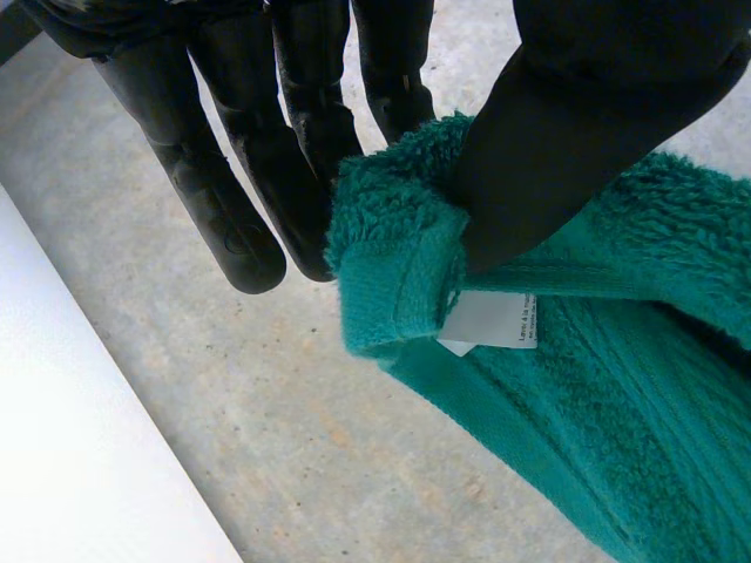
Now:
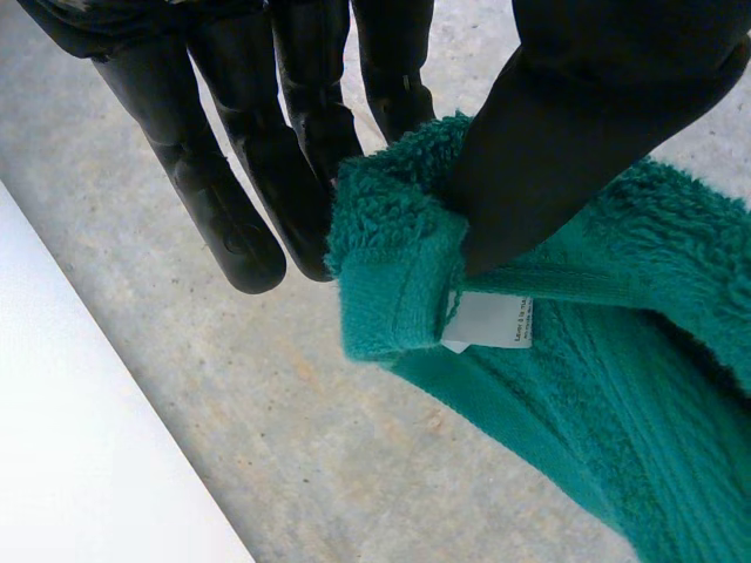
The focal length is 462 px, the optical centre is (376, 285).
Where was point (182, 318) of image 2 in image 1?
[216, 384]
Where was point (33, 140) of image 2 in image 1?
[74, 213]
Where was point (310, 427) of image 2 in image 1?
[347, 495]
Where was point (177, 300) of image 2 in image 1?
[211, 366]
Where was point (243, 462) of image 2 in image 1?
[280, 533]
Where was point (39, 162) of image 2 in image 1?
[79, 233]
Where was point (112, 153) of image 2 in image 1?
[147, 222]
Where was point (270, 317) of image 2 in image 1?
[303, 381]
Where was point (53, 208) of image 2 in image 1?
[92, 277]
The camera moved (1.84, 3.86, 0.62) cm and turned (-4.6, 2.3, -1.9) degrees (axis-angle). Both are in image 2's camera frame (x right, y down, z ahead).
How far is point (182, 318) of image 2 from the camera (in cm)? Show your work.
Same point in image 1: (216, 384)
Lens distortion: small
Without the rotation = (216, 384) rotated by (4.6, -2.3, 1.9) degrees = (195, 341)
Parallax in y = 341 - 318 = 23 px
Pixels from centre = 341 - 285 = 56 px
Depth = (focal length · move down - pixels from centre · move ahead) / parallax = (462 · 3.86 - 56 · 0.62) / 23 = (1783.32 - 34.72) / 23 = 1748.6 / 23 = 76.0 cm
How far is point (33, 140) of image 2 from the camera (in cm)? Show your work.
Same point in image 1: (74, 213)
Lens distortion: small
Without the rotation = (74, 213) rotated by (4.6, -2.3, 1.9) degrees = (45, 161)
Parallax in y = 161 - 140 = 21 px
Pixels from centre = 161 - 285 = -124 px
Depth = (focal length · move down - pixels from centre · move ahead) / parallax = (462 · 3.86 - (-124) · 0.62) / 21 = (1783.32 - (-76.88)) / 21 = 1860.2 / 21 = 88.6 cm
